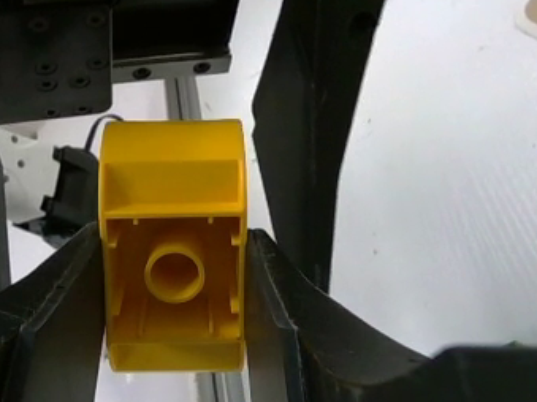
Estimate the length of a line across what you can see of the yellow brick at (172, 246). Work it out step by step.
Actual size ≈ 5.8 cm
Edge pixels: (172, 121), (172, 371)
Size in pixels = 371 - 121 = 250 px
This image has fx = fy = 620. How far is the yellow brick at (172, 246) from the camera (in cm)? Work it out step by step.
Distance from the camera = focal length * actual size / size in pixels = 620 * 5.8 / 250 = 14.4 cm
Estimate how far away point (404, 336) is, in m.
0.413
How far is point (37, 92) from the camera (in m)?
0.184
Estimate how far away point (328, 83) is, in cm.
15.4
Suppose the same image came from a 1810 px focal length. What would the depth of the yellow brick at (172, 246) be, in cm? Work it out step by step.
Distance from the camera = focal length * actual size / size in pixels = 1810 * 5.8 / 250 = 42.0 cm
